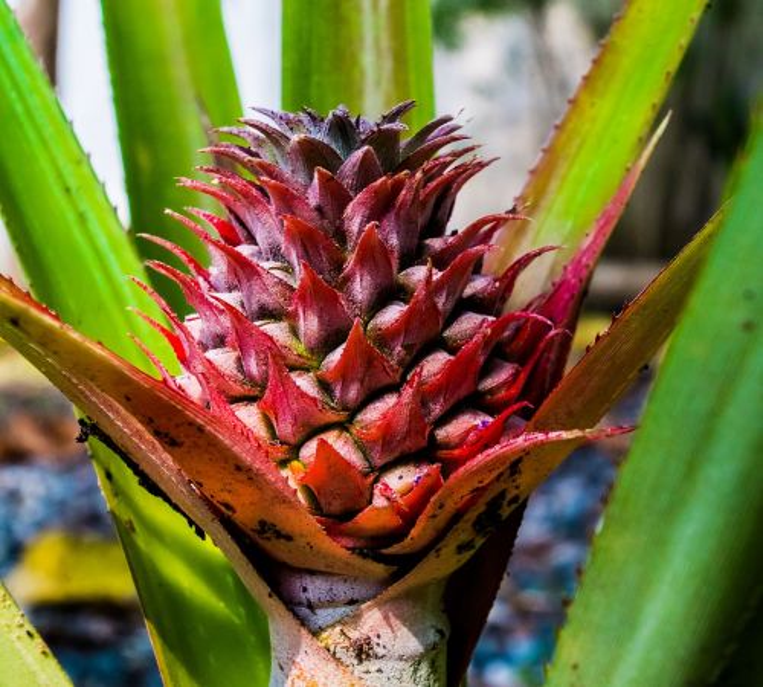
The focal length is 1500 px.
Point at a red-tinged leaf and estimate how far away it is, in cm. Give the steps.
Position in the image: (566, 414)
Edges: (362, 609), (719, 216)
Apparent span = sqrt((719 - 362)^2 + (609 - 216)^2) = 531 px
Physical span: about 13.0 cm
Distance from the camera = focal length * physical span / apparent span = 1500 * 13.0 / 531 = 36.7 cm
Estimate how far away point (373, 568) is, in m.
0.374
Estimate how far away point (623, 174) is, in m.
0.460
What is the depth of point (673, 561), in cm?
30.2
